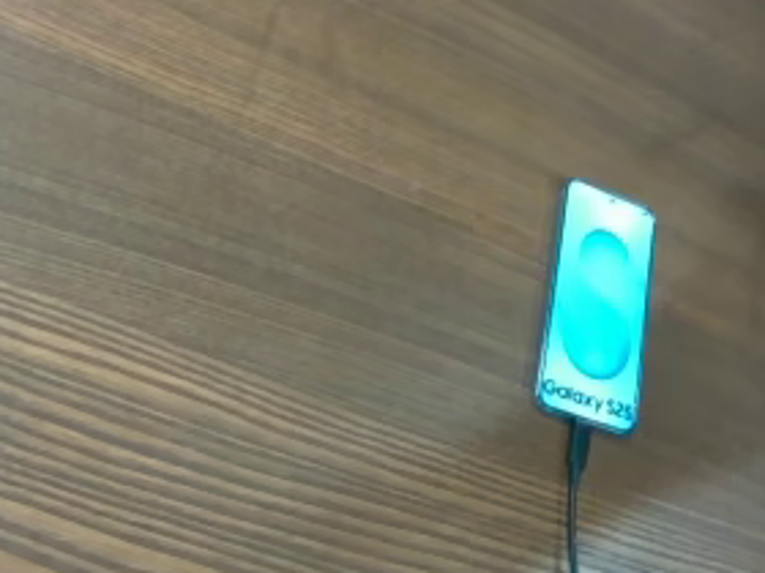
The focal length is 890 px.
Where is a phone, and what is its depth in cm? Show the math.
Pixel: (602, 276)
Opposite edges: (585, 421), (607, 193)
Apparent span = sqrt((607 - 585)**2 + (421 - 193)**2) = 229 px
Actual span ~ 14.3 cm
Distance = focal length * actual span / apparent span = 890 * 14.3 / 229 = 55.6 cm
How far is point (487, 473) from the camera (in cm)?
48.0
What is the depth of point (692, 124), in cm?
59.5
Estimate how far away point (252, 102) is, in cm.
46.7
